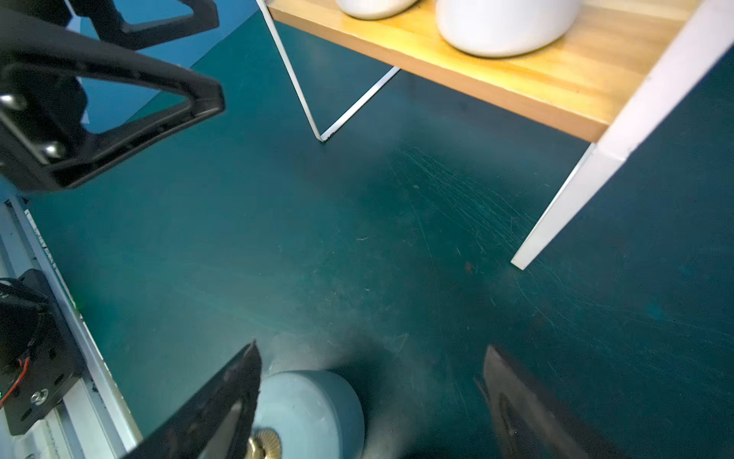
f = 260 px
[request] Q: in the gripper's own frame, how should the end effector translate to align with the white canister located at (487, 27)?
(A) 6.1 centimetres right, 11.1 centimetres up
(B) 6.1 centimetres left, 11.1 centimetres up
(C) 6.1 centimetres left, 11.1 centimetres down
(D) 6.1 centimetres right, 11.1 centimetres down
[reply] (A)
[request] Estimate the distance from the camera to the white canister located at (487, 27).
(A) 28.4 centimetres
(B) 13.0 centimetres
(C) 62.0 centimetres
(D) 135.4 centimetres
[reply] (B)
